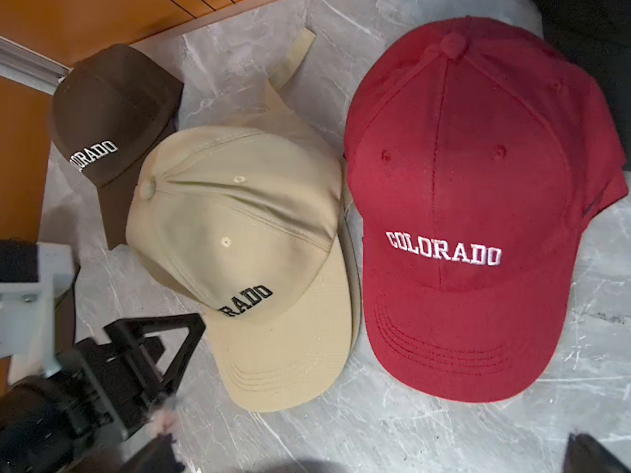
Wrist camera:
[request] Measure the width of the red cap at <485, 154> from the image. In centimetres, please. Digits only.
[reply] 19.1
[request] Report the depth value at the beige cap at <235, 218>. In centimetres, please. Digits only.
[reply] 31.6
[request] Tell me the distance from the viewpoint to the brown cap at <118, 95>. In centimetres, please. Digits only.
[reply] 46.4
